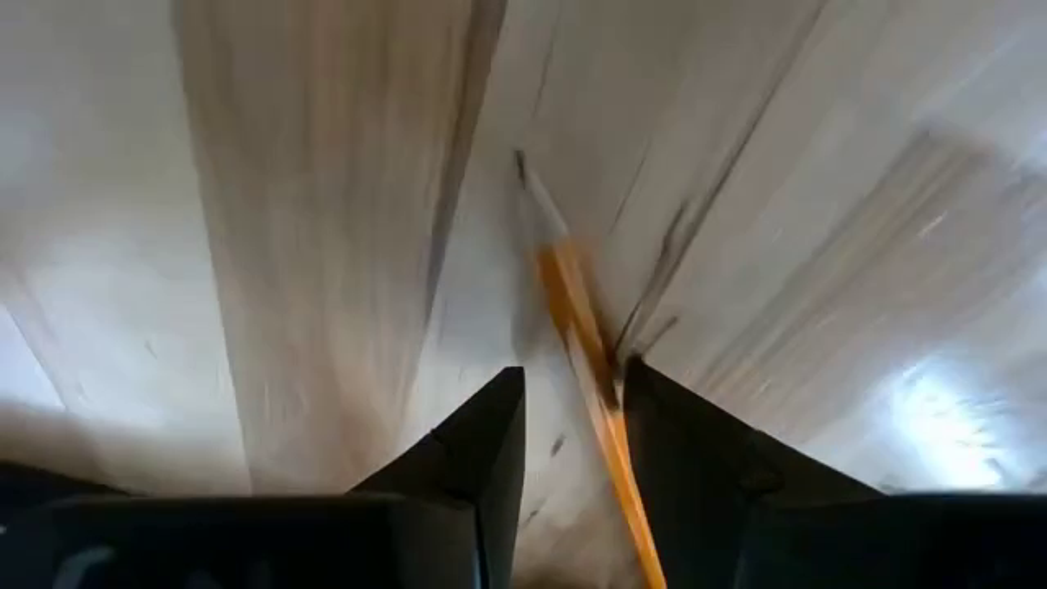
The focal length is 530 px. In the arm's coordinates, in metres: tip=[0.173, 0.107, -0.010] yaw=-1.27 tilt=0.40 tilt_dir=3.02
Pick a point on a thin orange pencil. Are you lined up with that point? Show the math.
Thin orange pencil: pixel (563, 295)
Going straight down, the gripper lands at: (585, 385)
Error right in the picture: about -0.005 m
Error up in the picture: about 0.024 m
Picture right, in the arm's axes = (cos(yaw), sin(yaw)) = (cos(-1.27), sin(-1.27)) = (0.296, -0.955)
Picture up, in the arm's axes = (-sin(yaw), cos(yaw)) = (0.955, 0.296)
Move = error right * picture right + error up * picture up = -0.005 * (0.296, -0.955) + 0.024 * (0.955, 0.296) = (0.021, 0.012) m
New position = tip + move = (0.173, 0.107) + (0.021, 0.012) = (0.194, 0.119) m
Distance to move = sqrt(0.021^2 + 0.012^2) = 0.024 m
Lined up (within 0.02 m)? 0.024 >= 0.02, so no
